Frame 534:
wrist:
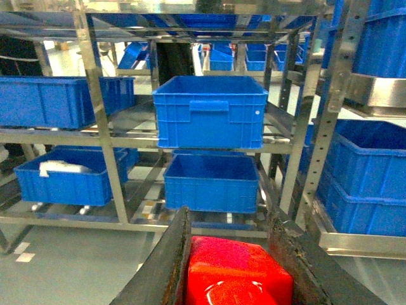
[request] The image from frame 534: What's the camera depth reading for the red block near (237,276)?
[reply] 7.0 cm
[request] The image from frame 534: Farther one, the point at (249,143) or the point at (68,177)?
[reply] the point at (68,177)
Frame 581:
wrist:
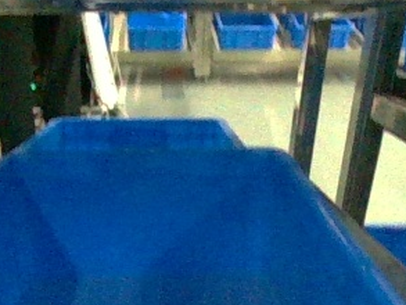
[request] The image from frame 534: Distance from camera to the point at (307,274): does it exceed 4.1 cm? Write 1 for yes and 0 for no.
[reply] 1
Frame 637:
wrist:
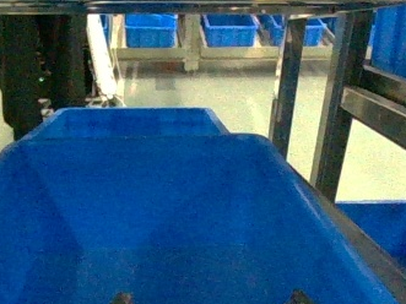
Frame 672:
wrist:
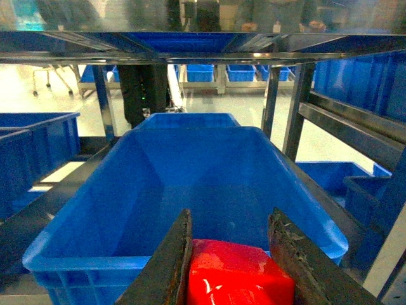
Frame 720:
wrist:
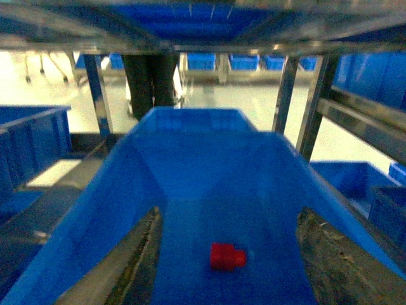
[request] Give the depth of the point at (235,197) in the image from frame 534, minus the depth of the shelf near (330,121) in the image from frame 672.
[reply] 35.4 cm
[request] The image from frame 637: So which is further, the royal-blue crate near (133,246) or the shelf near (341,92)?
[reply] the shelf
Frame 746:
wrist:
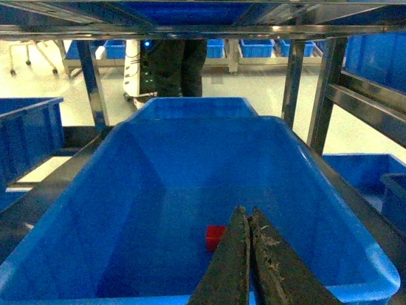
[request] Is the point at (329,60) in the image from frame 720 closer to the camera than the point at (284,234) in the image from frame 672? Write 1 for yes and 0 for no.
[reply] 0
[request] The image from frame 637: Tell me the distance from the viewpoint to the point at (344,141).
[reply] 105.4 cm
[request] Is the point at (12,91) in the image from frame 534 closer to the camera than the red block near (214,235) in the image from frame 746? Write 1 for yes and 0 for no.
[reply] 0
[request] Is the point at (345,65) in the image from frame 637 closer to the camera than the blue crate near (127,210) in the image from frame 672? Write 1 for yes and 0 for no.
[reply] 0
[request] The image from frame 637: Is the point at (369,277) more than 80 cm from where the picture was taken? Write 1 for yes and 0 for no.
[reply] 0
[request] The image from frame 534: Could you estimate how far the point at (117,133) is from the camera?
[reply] 97.3 cm
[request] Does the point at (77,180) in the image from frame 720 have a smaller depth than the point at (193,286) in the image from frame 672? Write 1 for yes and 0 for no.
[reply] 0
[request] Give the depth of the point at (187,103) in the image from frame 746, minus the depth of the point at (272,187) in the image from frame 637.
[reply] 47.2 cm
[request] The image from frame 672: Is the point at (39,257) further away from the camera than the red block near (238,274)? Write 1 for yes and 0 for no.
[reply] 1
